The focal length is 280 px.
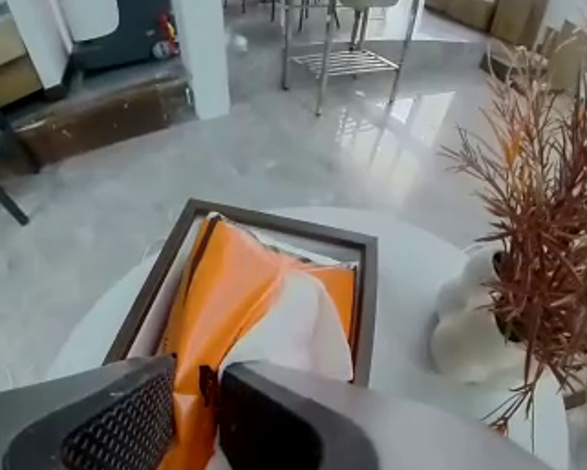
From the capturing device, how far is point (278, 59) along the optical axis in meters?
1.69

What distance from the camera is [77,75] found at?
1.28 metres

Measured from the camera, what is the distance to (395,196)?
136.5 cm

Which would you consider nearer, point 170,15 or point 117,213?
point 117,213

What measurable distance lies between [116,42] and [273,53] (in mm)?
1016

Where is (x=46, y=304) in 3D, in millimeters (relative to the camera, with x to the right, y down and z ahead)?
(-928, 294, 766)

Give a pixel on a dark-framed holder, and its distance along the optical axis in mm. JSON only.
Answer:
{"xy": [286, 222], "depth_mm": 178}

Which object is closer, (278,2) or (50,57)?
(50,57)

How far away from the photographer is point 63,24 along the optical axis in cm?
124.8

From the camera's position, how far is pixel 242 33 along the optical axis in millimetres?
1810

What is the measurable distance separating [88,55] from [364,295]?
6.584 feet

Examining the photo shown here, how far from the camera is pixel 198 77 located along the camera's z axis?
4.337 feet

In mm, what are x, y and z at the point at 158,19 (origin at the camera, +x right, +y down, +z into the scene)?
(-710, -1320, 1246)

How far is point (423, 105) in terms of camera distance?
1963 millimetres

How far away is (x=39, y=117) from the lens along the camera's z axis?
993mm

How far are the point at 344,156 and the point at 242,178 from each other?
22.22 inches

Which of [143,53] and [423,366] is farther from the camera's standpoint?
[143,53]

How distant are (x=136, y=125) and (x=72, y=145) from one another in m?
0.41
